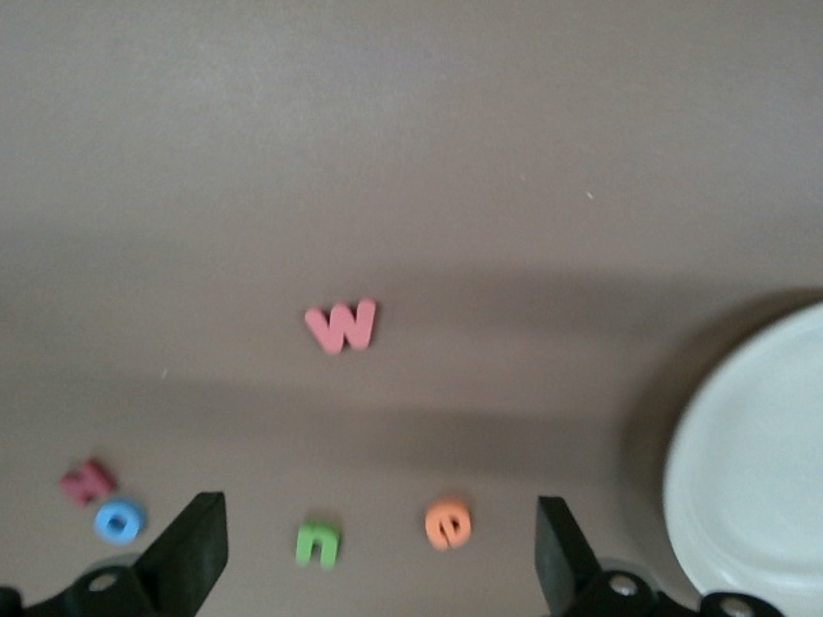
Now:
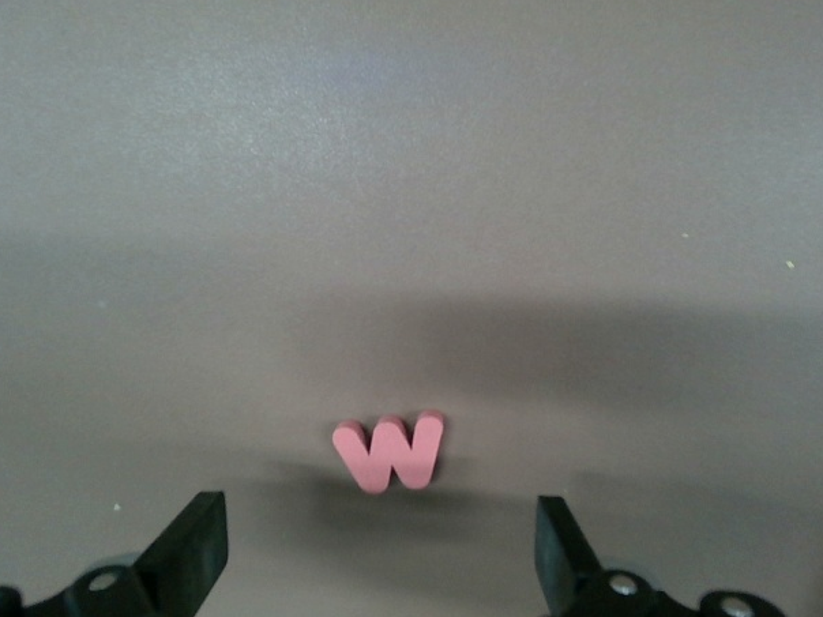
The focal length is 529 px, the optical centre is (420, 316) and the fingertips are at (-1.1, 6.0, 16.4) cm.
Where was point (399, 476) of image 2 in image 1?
[349, 341]
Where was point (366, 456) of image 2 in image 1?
[327, 330]
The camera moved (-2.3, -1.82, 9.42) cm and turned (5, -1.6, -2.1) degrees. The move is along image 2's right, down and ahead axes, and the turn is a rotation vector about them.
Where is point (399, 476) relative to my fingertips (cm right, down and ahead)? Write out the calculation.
Same point in image 1: (349, 341)
Lens distortion: small
With the camera's turn undone = (349, 341) rotated by (-5, 1.6, 2.1) degrees = (362, 385)
Disparity in y = 385 - 476 = -91 px
Pixels from centre = 385 - 316 = 69 px
Depth = (focal length · move down - pixels from centre · move ahead) / disparity = (529 · (-1.82) - 69 · 9.42) / (-91) = (-962.78 - 649.98) / (-91) = -1612.76 / (-91) = 17.7 cm
Right of the camera = (x - centre x) · depth / focal length = (399 - 420) · 17.7 / 529 = -0.7 cm
Down from the camera = (y - centre y) · depth / focal length = (476 - 316) · 17.7 / 529 = 5.4 cm
From the fingertips = (right, down, depth) - fingertips = (-0.7, 5.4, 17.7) - (-1.1, 6.0, 16.4) = (0.4, -0.6, 1.3) cm
Is that point where the fingertips would close? maybe
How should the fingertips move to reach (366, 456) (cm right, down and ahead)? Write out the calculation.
Same point in image 1: (327, 330)
Lens distortion: small
With the camera's turn undone = (327, 330) rotated by (-5, 1.6, 2.1) degrees = (340, 373)
Disparity in y = 373 - 456 = -83 px
Pixels from centre = 373 - 316 = 57 px
Depth = (focal length · move down - pixels from centre · move ahead) / disparity = (529 · (-1.82) - 57 · 9.42) / (-83) = (-962.78 - 536.94) / (-83) = -1499.72 / (-83) = 18.1 cm
Right of the camera = (x - centre x) · depth / focal length = (366 - 420) · 18.1 / 529 = -1.8 cm
Down from the camera = (y - centre y) · depth / focal length = (456 - 316) · 18.1 / 529 = 4.8 cm
From the fingertips = (right, down, depth) - fingertips = (-1.8, 4.8, 18.1) - (-1.1, 6.0, 16.4) = (-0.7, -1.2, 1.7) cm
Is that point where the fingertips would close? no
